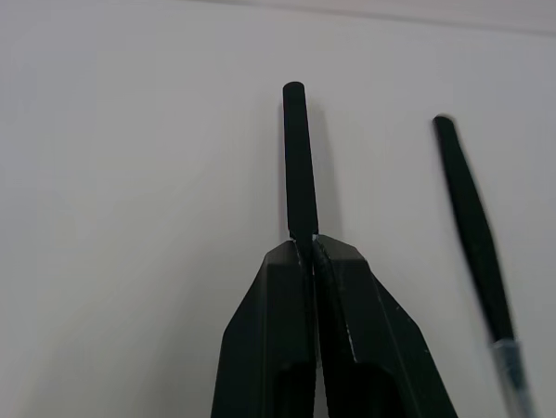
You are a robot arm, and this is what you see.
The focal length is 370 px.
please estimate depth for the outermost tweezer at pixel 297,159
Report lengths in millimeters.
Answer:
Approximately 122 mm.
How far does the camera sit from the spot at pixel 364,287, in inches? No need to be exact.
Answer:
Approximately 3 in.
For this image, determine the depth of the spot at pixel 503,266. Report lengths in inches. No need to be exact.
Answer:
Approximately 4 in.
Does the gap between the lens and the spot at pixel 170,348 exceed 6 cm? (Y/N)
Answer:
Y.
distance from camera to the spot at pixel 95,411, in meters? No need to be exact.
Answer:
Approximately 0.08 m.
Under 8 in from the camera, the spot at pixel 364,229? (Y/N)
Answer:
Y.
